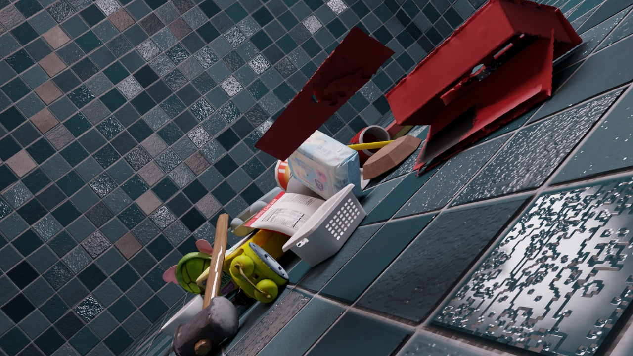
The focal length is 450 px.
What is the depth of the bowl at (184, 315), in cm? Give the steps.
Edge pixels: (164, 333), (203, 297)
Physical size: about 12.2 cm
Size in the image = sqrt((203 - 164)^2 + (333 - 297)^2) = 53 px
Distance = focal length * physical size / size in the image = 450 * 12.2 / 53 = 103.6 cm
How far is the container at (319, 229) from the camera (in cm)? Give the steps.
Edge pixels: (354, 185), (292, 251)
Physical size: about 13.0 cm
Size in the image = sqrt((354 - 292)^2 + (251 - 185)^2) = 91 px
Distance = focal length * physical size / size in the image = 450 * 13.0 / 91 = 64.3 cm
